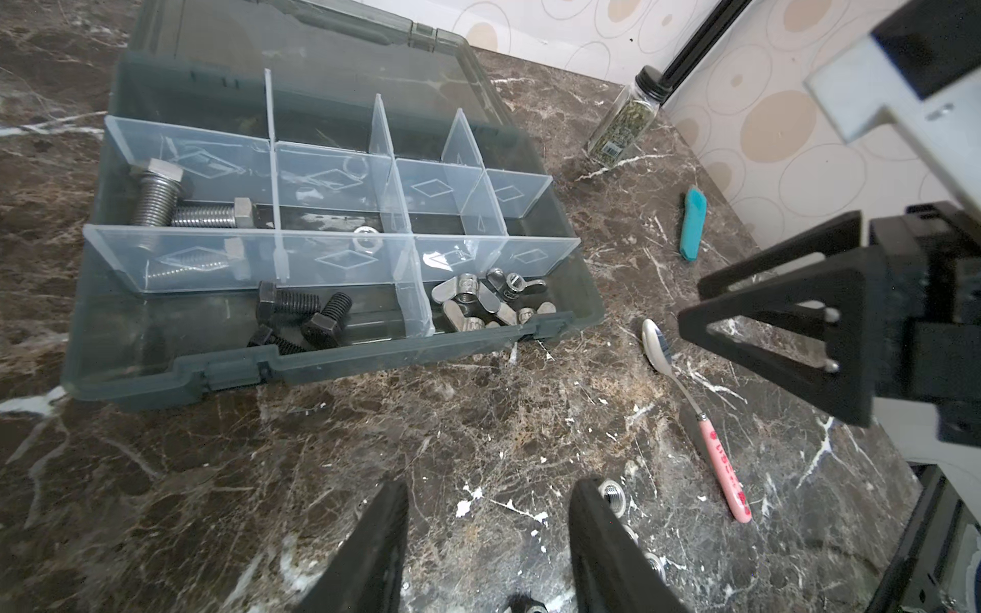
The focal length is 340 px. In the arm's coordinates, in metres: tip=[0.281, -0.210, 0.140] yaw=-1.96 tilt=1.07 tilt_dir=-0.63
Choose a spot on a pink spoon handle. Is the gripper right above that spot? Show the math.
Pink spoon handle: at (720, 461)
Spot straight below the gripper: (391, 521)
Gap right in the picture ~ 0.278 m
Gap up in the picture ~ 0.043 m
Picture right, in the arm's axes = (cos(yaw), sin(yaw)) = (cos(-1.96), sin(-1.96)) = (-0.379, -0.925)
Picture up, in the arm's axes = (-sin(yaw), cos(yaw)) = (0.925, -0.379)
Move = gap right * picture right + gap up * picture up = 0.278 * (-0.379, -0.925) + 0.043 * (0.925, -0.379) = (-0.066, -0.273) m
Target = tip + move = (0.281, -0.210) + (-0.066, -0.273) = (0.215, -0.483) m
Length of the move = sqrt((-0.066)**2 + (-0.273)**2) = 0.281 m
Lined up (within 0.02 m)? 0.281 >= 0.02, so no
